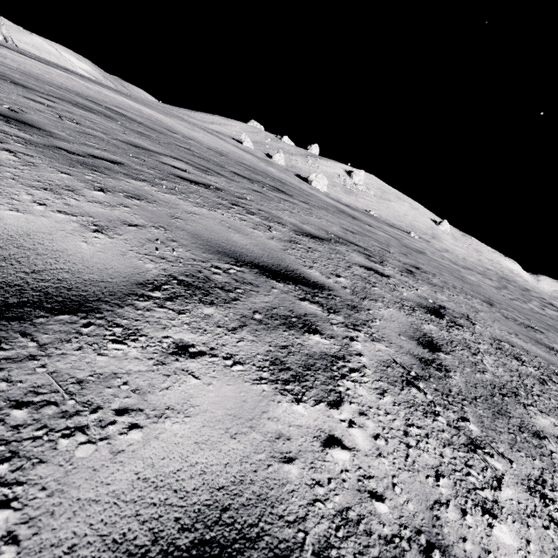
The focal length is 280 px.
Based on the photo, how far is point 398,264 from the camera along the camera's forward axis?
6188 mm

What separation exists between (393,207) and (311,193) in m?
47.8

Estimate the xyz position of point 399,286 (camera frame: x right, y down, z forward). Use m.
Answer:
(1.76, 0.11, 4.06)

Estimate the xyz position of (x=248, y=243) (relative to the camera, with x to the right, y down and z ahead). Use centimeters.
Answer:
(-30, -35, 275)

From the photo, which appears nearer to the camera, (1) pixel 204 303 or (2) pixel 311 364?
(2) pixel 311 364

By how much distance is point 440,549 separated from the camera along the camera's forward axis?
2.91 ft

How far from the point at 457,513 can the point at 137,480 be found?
1.11 m

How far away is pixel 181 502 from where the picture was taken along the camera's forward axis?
0.73 meters

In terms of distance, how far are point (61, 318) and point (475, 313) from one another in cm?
560

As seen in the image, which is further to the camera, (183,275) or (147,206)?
(147,206)

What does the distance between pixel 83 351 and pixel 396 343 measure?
1.92 m

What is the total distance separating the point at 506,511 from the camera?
1109 millimetres

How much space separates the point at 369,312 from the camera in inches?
96.7

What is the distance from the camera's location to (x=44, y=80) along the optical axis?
9992 millimetres

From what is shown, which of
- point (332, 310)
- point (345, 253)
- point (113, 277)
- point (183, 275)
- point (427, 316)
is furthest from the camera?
point (345, 253)

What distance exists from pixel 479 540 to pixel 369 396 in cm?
59

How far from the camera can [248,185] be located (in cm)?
771

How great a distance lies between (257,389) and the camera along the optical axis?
115cm

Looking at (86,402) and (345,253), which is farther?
(345,253)

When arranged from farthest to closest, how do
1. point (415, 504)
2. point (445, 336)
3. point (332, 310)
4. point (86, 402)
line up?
point (445, 336) → point (332, 310) → point (415, 504) → point (86, 402)

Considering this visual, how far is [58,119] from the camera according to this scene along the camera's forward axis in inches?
193

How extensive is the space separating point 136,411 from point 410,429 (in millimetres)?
1174

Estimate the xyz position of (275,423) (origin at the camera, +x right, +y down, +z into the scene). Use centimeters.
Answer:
(-1, 54, 105)
